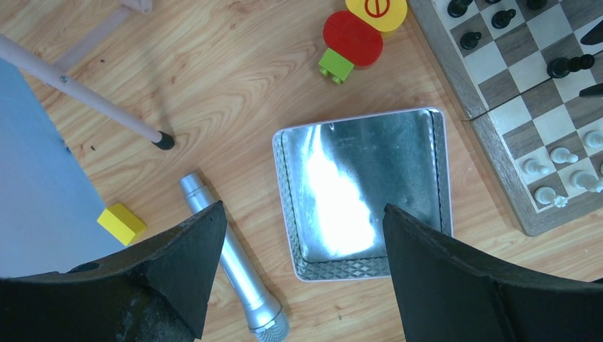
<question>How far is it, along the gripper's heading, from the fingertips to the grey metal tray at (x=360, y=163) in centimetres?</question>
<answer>15.3</answer>
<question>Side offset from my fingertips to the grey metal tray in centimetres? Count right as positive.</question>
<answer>6.3</answer>
